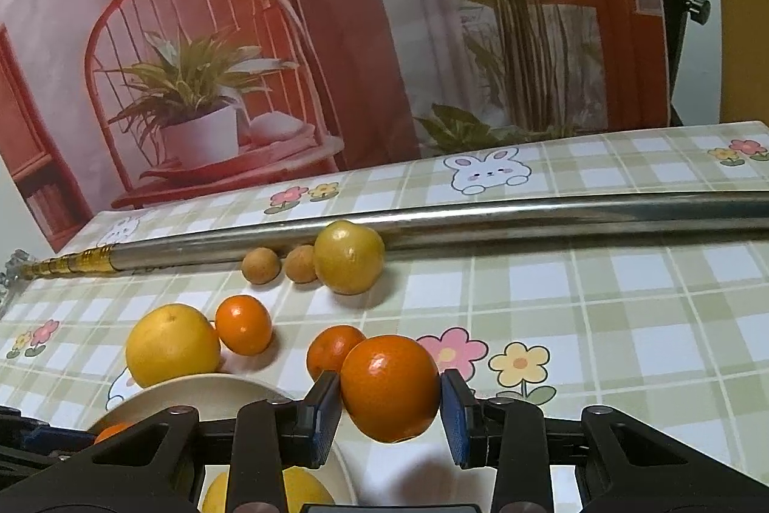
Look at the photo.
Please say whether the yellow-green fruit @ (x=348, y=251) is too wide for gripper fingers that open to 2 cm. (yes/no)
Answer:
yes
Imagine someone sliding the yellow-green fruit @ (x=348, y=251) over to the big lemon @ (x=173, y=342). Right or left, in the image?
Answer:
left
To bring the yellow-green fruit @ (x=348, y=251) to the beige plate @ (x=217, y=397), should the robot move it toward the left or the right side of the image?
Answer:
left
For the beige plate @ (x=217, y=397) to reach the yellow-green fruit @ (x=348, y=251), which vertical direction in the image does it need to move?
Answer:
up
To be placed on the big lemon, does the yellow-green fruit @ (x=348, y=251) have to go down or up in the frame?
Answer:
down
How do I get the tangerine @ (x=244, y=326) to the location of the yellow-green fruit @ (x=348, y=251)? Answer in camera directions: left/right, up/down, forward/back. No need to be exact.
Answer:
right by 7 cm / up by 5 cm / forward by 2 cm
